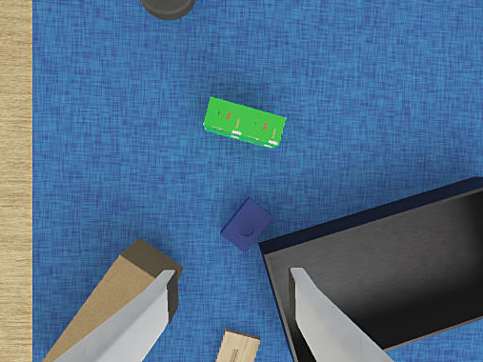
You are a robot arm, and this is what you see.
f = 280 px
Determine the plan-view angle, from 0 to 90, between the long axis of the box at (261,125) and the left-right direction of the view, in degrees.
15
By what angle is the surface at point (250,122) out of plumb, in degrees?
90
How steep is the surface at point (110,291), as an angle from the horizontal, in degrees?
0
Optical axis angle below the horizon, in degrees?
85
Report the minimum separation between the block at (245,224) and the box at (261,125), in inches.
3.3
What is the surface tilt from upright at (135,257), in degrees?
0
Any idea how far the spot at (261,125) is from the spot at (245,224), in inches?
6.0
